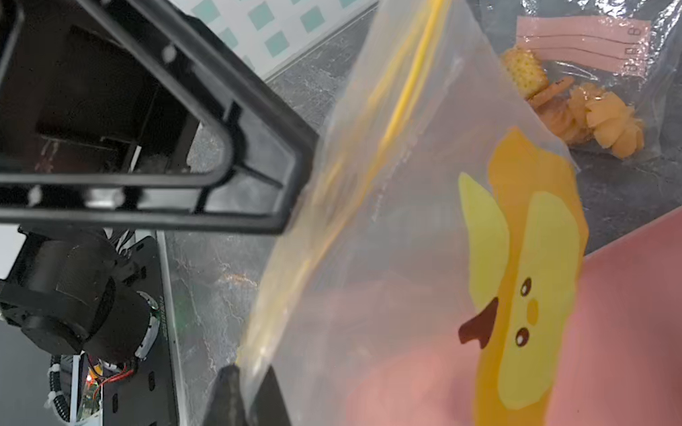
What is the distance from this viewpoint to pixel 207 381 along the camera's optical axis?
1.261ft

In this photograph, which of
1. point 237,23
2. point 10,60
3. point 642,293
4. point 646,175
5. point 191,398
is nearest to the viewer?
point 10,60

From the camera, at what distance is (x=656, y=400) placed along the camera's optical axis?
292 mm

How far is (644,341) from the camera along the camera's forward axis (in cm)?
30.6

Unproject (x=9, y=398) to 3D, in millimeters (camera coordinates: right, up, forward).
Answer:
(-351, -184, 446)

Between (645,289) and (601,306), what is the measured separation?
0.081 feet

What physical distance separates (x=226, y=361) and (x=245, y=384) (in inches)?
12.65

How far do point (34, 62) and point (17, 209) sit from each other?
0.029 meters

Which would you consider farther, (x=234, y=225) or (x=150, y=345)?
(x=150, y=345)

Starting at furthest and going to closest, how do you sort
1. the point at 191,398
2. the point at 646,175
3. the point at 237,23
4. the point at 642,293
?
the point at 237,23 > the point at 191,398 > the point at 646,175 > the point at 642,293

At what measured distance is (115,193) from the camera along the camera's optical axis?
78 millimetres

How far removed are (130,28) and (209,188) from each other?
3.2cm

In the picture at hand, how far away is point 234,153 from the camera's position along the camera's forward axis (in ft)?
0.250

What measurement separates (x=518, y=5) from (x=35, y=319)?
0.432 meters

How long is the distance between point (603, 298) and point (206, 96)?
31.0cm

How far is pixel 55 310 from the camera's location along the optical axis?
1.017 feet

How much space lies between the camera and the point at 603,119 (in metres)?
0.350

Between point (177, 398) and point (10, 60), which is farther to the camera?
point (177, 398)

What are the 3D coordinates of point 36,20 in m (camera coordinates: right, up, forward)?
(-0.062, 0.036, 0.078)

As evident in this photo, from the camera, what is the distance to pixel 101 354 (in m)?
0.368

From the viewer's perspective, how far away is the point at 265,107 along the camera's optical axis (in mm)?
75

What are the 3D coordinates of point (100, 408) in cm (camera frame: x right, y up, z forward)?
(-22.2, -16.6, 40.5)
